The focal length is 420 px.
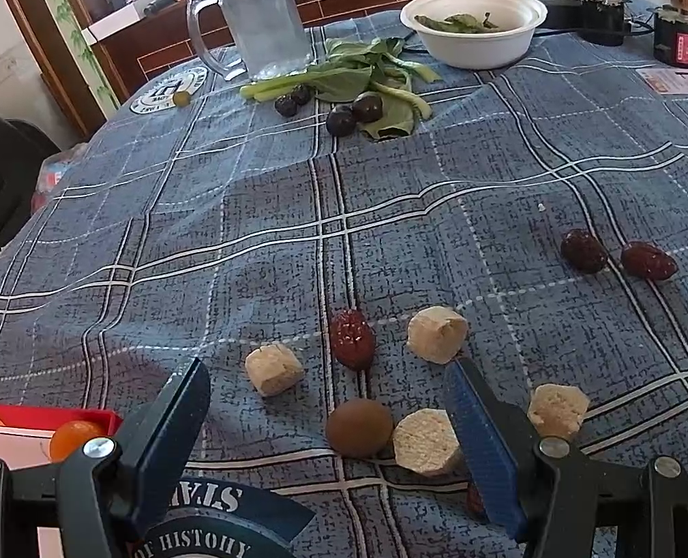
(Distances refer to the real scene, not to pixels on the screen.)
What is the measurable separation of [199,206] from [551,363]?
261mm

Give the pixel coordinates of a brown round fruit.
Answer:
(358, 427)

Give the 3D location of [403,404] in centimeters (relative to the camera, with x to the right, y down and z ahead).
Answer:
(2.5, 5.3, 17.0)

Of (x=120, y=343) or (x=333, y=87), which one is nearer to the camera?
(x=120, y=343)

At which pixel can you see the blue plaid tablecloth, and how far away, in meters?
[398, 214], 0.247 meters

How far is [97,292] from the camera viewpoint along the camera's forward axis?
0.263m

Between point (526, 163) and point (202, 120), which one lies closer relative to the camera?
point (526, 163)

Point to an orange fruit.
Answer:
(74, 438)

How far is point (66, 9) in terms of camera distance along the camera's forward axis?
96.5cm

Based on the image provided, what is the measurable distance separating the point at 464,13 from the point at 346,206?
29.4 cm

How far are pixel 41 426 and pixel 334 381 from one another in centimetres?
16.6

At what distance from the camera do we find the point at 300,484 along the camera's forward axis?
154 mm

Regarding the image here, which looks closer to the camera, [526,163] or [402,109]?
[526,163]

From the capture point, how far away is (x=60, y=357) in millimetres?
230

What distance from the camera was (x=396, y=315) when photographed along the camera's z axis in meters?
0.200

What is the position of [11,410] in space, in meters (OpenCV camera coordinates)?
(-0.187, 0.079, 0.175)

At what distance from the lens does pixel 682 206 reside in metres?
0.195

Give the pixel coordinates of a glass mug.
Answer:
[259, 16]

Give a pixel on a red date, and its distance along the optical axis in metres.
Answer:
(351, 337), 0.184 metres

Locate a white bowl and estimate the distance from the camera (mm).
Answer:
(472, 23), 341 mm

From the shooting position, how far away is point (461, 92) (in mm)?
334

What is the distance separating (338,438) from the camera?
0.494 feet

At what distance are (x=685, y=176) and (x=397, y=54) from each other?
1.057 feet
